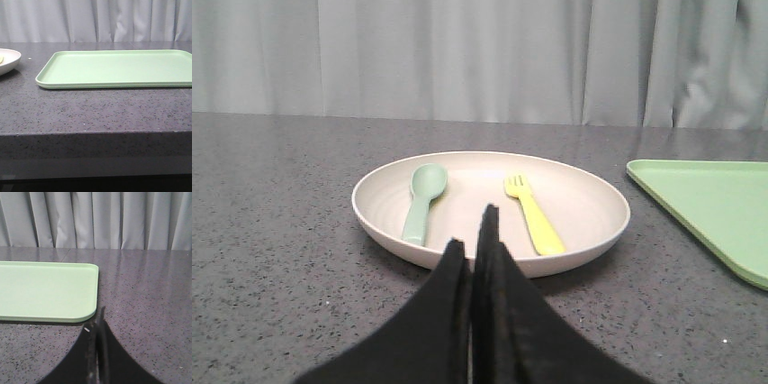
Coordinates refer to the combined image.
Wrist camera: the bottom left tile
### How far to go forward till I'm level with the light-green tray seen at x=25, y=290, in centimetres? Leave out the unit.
25.8

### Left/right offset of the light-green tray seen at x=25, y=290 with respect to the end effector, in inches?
left: 5.3

